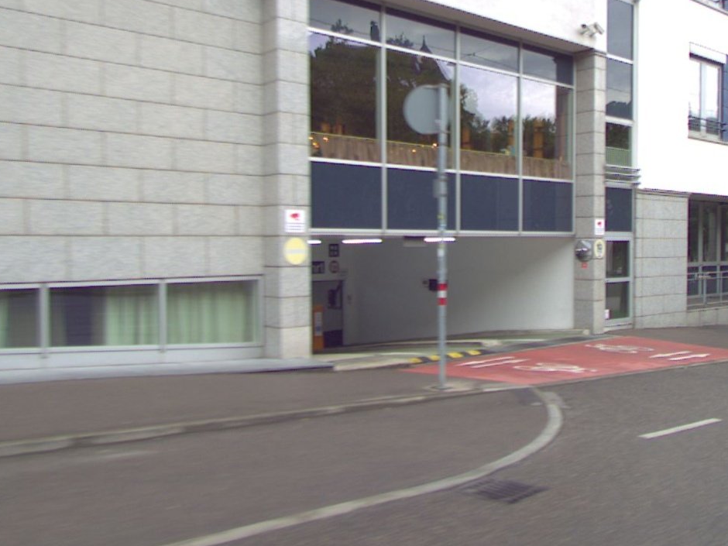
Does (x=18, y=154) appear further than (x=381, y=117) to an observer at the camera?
No

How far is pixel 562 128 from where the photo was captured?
18080 millimetres

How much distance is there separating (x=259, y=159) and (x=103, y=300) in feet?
10.5

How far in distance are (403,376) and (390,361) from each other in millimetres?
1656

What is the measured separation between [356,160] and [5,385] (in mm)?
7111

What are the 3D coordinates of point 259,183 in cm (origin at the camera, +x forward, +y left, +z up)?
(1243, 166, 137)

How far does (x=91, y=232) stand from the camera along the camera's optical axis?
426 inches

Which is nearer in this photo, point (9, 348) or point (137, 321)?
point (9, 348)

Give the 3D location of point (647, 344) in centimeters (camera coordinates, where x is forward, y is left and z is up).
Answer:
(1534, -575, -139)

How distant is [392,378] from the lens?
1048 centimetres

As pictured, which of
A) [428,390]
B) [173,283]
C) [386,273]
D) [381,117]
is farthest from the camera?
[386,273]

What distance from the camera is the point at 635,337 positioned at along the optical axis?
16446mm

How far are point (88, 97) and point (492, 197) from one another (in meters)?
8.35

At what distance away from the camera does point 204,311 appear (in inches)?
486

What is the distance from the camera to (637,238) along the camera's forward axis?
18.5 metres

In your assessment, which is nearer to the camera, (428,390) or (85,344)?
(428,390)

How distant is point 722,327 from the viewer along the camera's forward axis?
62.9 ft

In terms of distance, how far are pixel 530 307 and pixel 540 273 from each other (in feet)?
2.90

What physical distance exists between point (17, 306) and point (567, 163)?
1224cm

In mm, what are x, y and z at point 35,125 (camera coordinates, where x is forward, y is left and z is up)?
(10301, 4307, 1857)

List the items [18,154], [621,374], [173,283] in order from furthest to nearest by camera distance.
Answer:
[173,283]
[621,374]
[18,154]

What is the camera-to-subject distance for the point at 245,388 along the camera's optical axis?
8886 millimetres

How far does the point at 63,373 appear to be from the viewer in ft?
31.3
